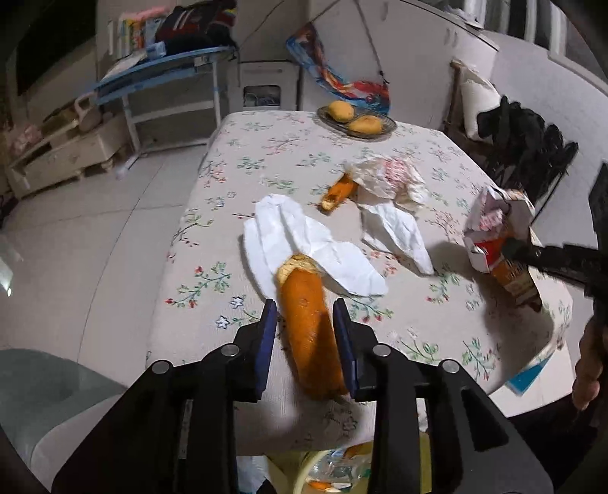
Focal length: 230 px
(1) Looking at this photo, would you say the spot at pixel (219, 233) is nearer to the camera than the worktop near (266, 167)?
Solution: yes
(2) Give me the direct distance from the spot at pixel (115, 233) to the worktop near (266, 167).
Solution: 0.861 m
(3) camera to the spot at pixel (463, 191) distance pls
Solution: 0.284 m
(4) Next: the spot at pixel (419, 251) or the spot at pixel (115, 233), which is closer to the camera?
Solution: the spot at pixel (419, 251)
(5) Has the spot at pixel (324, 283) got more than 0.3 m of space between it and the camera?
Solution: no
(6) How far from the camera would you say the spot at pixel (215, 188) is?
Solution: 0.235 m
(7) Say the depth of the spot at pixel (391, 327).
Solution: 0.149 m
(8) Distance of the spot at pixel (463, 191) relative to the spot at pixel (419, 251)?
Solution: 0.198 m
